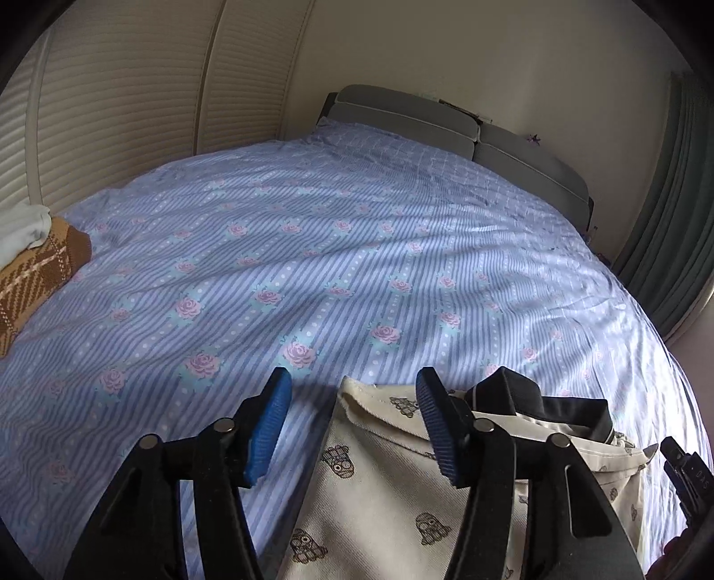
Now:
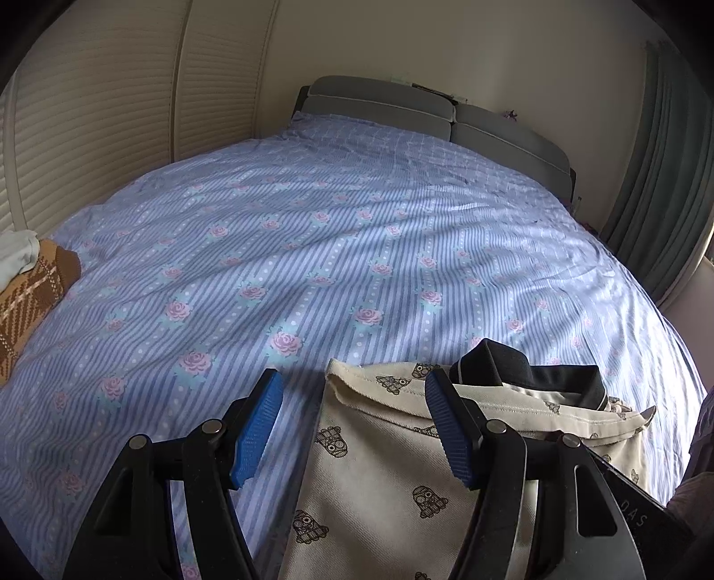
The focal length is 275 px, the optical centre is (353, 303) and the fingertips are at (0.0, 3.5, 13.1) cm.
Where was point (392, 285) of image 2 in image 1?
[411, 304]
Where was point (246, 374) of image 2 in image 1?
[255, 383]
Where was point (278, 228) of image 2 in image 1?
[298, 233]
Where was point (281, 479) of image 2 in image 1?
[282, 496]
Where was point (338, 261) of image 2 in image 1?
[358, 273]
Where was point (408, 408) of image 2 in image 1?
[420, 432]
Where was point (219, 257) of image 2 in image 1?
[235, 256]
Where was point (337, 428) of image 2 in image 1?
[345, 448]
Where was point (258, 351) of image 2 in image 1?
[270, 360]
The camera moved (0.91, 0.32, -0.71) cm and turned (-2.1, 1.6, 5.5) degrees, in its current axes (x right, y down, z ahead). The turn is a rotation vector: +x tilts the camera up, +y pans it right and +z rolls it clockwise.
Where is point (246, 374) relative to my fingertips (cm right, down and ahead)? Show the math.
In image 1: (255, 383)
Lens distortion: small
Without the rotation = (255, 383) rotated by (2.1, -1.6, -5.5) degrees = (255, 382)
Disparity in x = 255 − 246 = 9 px, too small to triangulate
Depth by eye ≈ 16.9 cm
Right of the camera ≈ -7.2 cm
Down from the camera ≈ 4.8 cm
Offset = (right, down, depth) − fingertips = (-7.2, 4.8, 16.9) − (0.0, 3.5, 13.1) = (-7.2, 1.3, 3.8) cm
If I closed now, would that point be between the fingertips? no
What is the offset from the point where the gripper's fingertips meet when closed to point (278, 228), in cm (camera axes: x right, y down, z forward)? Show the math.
In image 1: (298, 233)
Lens distortion: small
Without the rotation = (298, 233) rotated by (2.1, -1.6, -5.5) degrees = (282, 228)
Disparity in x = 282 − 278 = 4 px, too small to triangulate
Depth by eye ≈ 31.8 cm
Right of the camera ≈ -9.2 cm
Down from the camera ≈ -9.1 cm
Offset = (right, down, depth) − fingertips = (-9.2, -9.1, 31.8) − (0.0, 3.5, 13.1) = (-9.2, -12.6, 18.7) cm
If I closed now, would that point be between the fingertips? no
